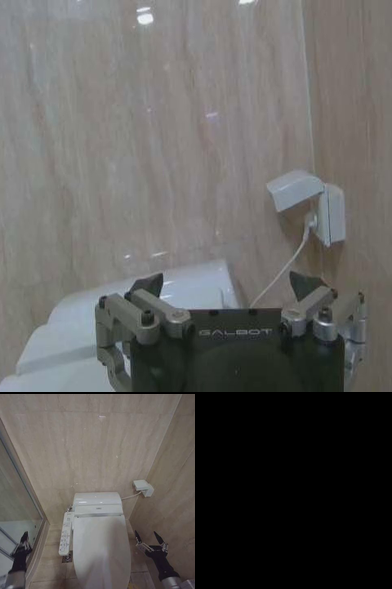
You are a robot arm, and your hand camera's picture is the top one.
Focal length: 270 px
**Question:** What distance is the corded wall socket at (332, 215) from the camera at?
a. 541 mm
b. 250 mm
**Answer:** a

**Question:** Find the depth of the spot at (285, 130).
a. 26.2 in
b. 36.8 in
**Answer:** a

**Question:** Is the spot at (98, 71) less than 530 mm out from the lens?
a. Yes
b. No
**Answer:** b

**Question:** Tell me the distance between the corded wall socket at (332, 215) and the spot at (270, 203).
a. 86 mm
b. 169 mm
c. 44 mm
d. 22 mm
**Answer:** b

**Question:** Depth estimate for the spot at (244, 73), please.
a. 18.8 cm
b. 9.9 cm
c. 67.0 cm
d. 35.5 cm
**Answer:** c

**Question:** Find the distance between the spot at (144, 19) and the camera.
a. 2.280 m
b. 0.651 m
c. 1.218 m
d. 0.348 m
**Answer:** b

